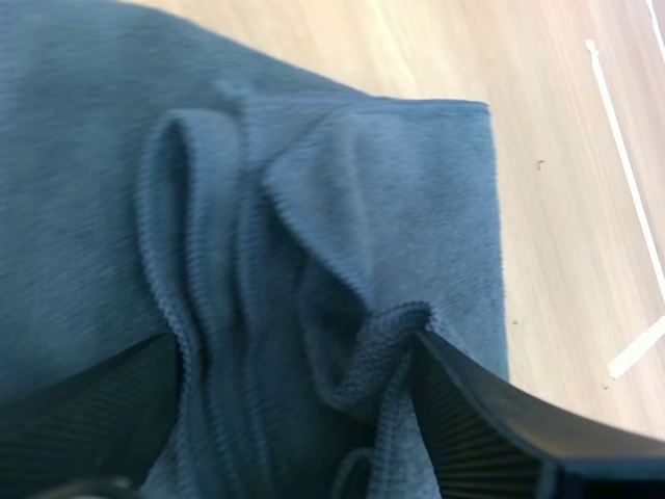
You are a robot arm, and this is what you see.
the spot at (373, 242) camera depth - 14.6cm
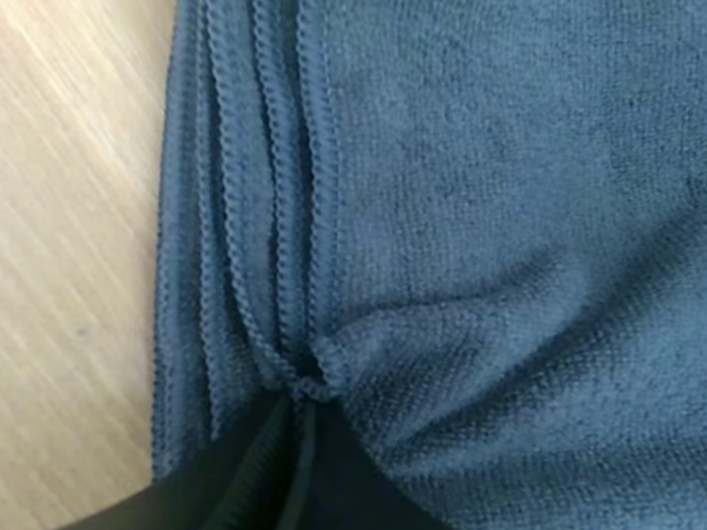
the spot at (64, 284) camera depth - 10.5cm
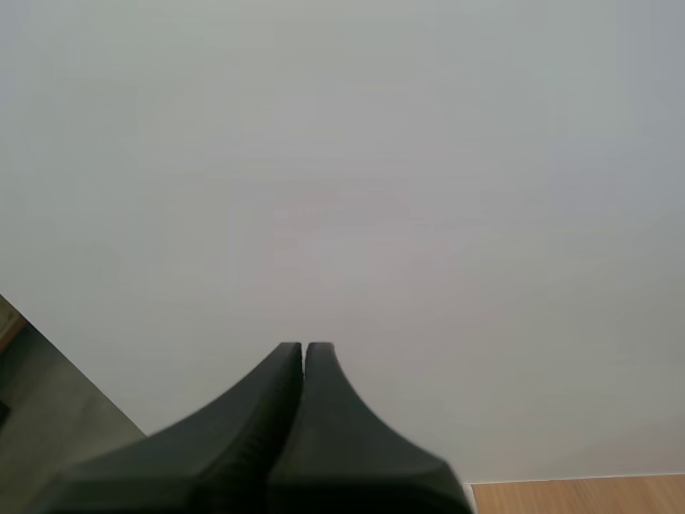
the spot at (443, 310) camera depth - 31.6cm
